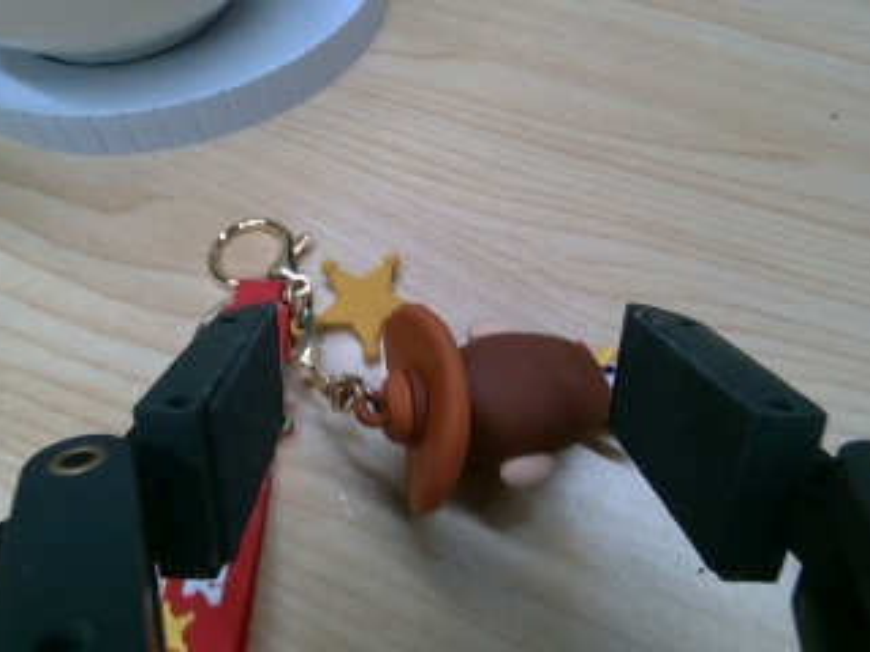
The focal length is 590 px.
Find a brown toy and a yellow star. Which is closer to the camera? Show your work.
Brown toy: pixel (488, 403), depth: about 11.0 cm
Yellow star: pixel (368, 300), depth: about 15.0 cm
Depths: 11.0 < 15.0
Closer: brown toy
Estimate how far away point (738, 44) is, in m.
0.200
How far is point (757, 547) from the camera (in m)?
0.071
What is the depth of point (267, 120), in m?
0.188
